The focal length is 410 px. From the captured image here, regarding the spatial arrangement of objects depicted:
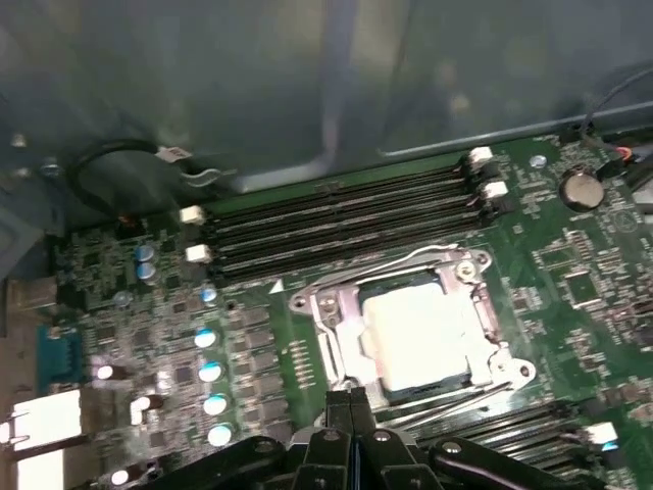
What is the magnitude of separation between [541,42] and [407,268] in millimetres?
110

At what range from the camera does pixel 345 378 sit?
18.1 centimetres

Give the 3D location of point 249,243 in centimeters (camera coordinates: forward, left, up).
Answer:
(20.2, 3.7, 0.3)

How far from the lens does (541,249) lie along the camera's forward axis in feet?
0.68

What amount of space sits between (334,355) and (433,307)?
0.05 meters

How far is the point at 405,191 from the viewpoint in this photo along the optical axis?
0.21 metres

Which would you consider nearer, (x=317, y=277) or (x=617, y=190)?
(x=317, y=277)

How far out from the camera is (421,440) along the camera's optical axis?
0.572 feet

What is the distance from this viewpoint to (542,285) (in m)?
0.20

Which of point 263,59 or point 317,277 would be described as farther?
point 317,277

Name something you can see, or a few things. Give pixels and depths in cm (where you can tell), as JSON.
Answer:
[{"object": "thin wire locking lever", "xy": [408, 257]}, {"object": "cpu cover", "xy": [470, 311], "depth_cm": 18.9}]

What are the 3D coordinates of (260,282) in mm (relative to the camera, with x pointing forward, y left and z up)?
(198, 31, -16)

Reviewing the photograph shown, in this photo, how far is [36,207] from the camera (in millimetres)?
152

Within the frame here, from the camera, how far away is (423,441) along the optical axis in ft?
0.57

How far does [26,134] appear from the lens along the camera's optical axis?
0.458ft

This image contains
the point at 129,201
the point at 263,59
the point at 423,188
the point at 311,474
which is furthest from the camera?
the point at 423,188

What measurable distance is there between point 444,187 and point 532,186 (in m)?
0.05

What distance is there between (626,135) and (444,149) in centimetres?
12.7
